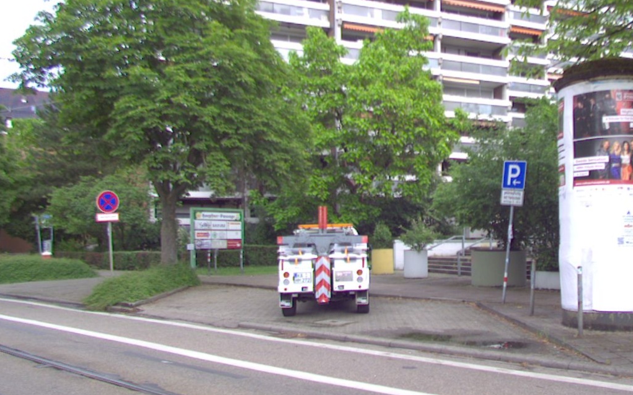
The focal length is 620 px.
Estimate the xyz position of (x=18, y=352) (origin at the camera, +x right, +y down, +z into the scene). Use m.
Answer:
(-4.33, 2.25, 9.85)

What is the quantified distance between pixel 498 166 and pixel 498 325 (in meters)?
5.50

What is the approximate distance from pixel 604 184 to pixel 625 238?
86 centimetres

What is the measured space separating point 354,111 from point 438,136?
13.9 ft

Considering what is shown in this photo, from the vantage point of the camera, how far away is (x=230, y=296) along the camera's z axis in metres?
18.7

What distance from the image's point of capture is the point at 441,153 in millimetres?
28599

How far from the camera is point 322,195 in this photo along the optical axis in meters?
30.1

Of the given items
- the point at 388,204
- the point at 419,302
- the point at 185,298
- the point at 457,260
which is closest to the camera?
the point at 419,302

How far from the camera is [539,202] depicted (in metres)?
14.5

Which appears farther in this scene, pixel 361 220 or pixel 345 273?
pixel 361 220

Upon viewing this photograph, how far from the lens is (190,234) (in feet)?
119

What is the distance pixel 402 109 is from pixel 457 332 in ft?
62.4

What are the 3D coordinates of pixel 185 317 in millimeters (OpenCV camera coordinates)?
(-2771, 2542, 13814)

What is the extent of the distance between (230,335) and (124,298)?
679 cm

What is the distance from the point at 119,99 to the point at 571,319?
16.0 m

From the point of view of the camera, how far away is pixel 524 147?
14.8 metres

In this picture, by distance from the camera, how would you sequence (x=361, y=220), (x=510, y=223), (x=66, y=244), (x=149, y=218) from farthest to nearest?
(x=66, y=244), (x=149, y=218), (x=361, y=220), (x=510, y=223)

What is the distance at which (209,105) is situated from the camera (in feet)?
62.3

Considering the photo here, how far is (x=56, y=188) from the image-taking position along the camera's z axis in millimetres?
43974

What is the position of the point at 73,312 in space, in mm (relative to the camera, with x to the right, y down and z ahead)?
(-5871, 2788, 16254)

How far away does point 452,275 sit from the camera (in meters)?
23.2

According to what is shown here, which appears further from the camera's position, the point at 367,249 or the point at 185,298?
the point at 185,298

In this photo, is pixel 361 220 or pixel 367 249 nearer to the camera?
pixel 367 249
